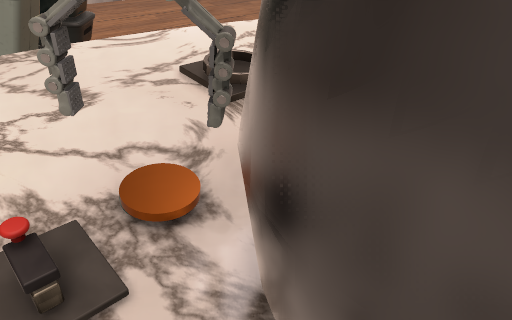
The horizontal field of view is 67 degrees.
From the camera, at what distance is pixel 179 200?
37.5 centimetres

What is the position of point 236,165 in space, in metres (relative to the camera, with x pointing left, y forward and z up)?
(0.023, 0.460, -0.007)

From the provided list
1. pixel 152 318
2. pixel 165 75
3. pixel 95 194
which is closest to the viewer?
pixel 152 318

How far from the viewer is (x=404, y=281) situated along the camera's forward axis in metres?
0.125

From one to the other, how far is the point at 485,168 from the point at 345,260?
0.059 metres

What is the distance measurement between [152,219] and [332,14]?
0.944 feet

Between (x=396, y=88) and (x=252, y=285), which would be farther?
(x=252, y=285)

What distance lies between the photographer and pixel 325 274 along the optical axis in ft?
0.488

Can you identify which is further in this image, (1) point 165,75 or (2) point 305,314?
(1) point 165,75

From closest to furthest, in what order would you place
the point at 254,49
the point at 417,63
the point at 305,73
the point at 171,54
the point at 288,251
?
1. the point at 417,63
2. the point at 305,73
3. the point at 288,251
4. the point at 254,49
5. the point at 171,54

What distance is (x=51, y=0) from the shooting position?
3.498 feet

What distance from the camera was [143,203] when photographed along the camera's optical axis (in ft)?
1.204

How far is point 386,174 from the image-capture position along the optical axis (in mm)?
117

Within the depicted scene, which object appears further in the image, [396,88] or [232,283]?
[232,283]

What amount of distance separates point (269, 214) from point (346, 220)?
47 millimetres

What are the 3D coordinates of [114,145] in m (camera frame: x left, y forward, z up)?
(0.173, 0.473, 0.018)

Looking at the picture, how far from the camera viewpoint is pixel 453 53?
95mm

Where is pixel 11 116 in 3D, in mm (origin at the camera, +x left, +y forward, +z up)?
(322, 507, 57)

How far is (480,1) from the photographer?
8.8 cm

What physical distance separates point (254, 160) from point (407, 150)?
85 mm

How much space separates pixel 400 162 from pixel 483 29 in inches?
1.59

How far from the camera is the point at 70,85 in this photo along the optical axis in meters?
0.335
